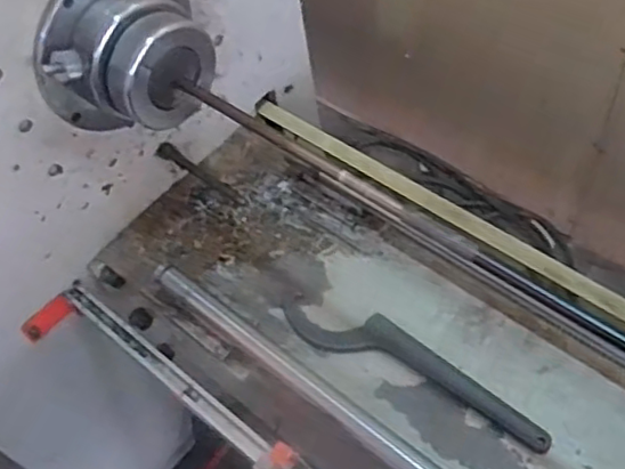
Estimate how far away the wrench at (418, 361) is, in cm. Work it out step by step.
Edge pixels: (282, 307), (551, 437)
Physical size across the view ~ 33.3 cm
Apparent size = sqrt((551 - 282)**2 + (437 - 307)**2) = 299 px
Focal length ~ 710 px
Distance = focal length * physical size / apparent size = 710 * 33.3 / 299 = 79.1 cm
